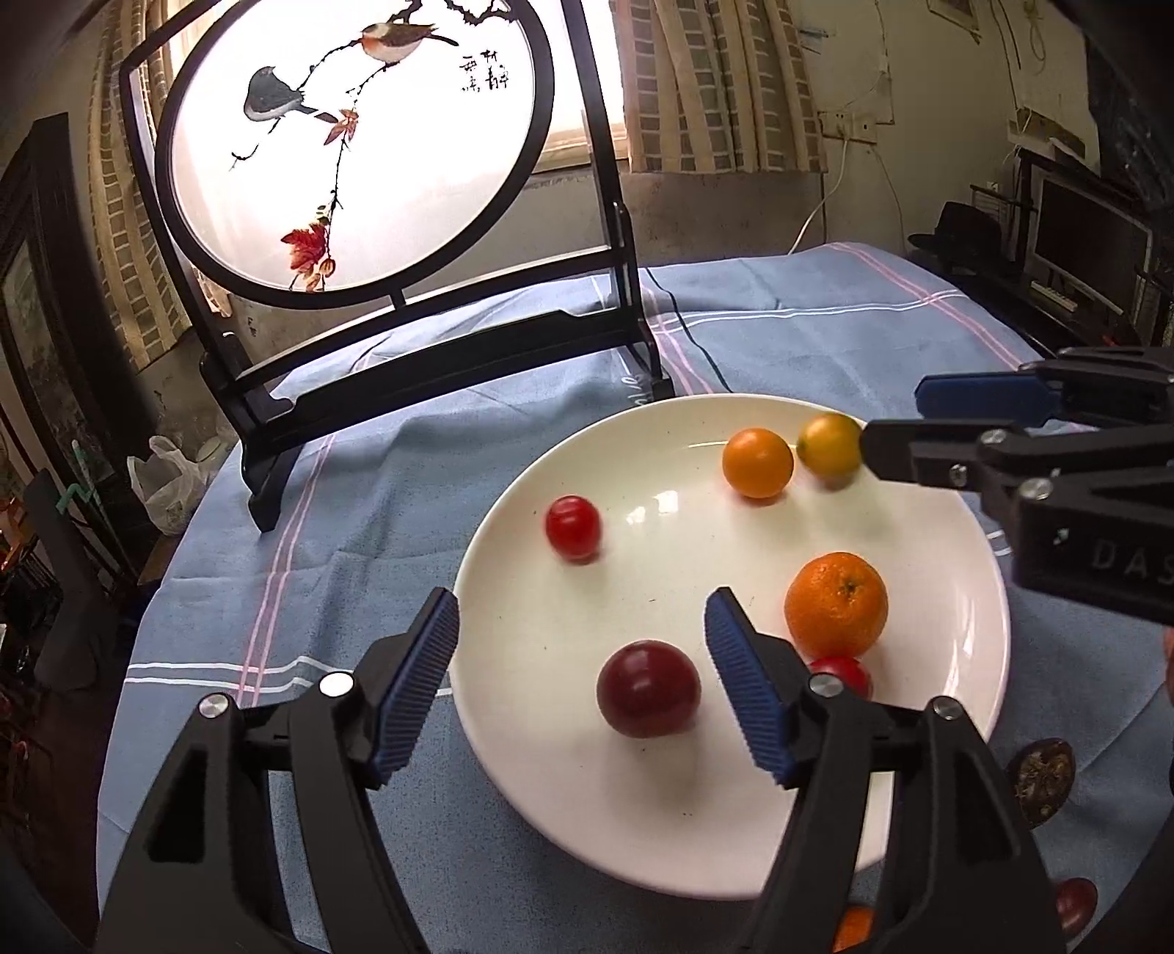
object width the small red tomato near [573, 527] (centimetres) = 2.7
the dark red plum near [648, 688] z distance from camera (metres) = 0.141
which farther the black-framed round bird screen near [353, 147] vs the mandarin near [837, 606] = black-framed round bird screen
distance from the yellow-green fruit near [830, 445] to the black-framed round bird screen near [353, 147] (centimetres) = 35.2
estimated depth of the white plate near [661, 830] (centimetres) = 12.3
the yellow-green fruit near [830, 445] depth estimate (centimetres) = 21.1
